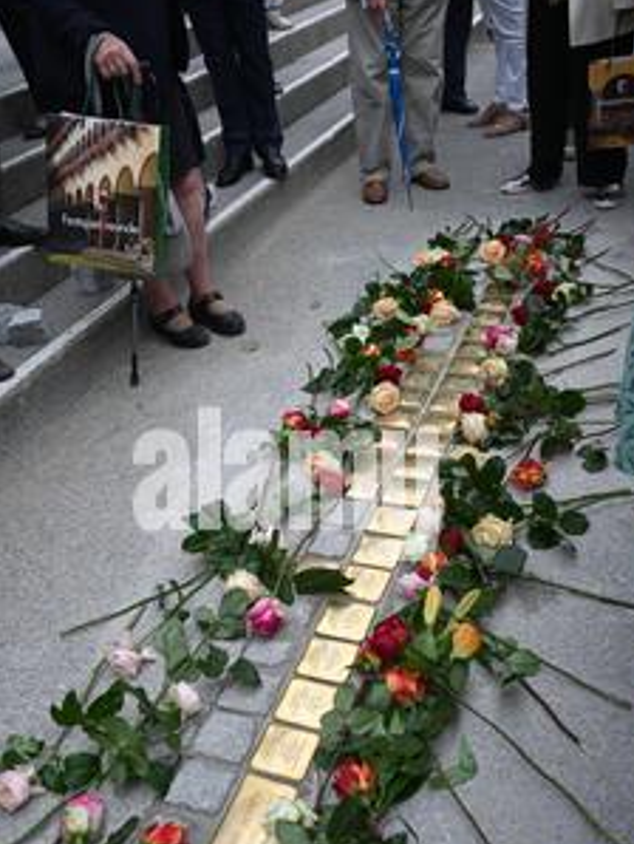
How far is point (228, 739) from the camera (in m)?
1.937
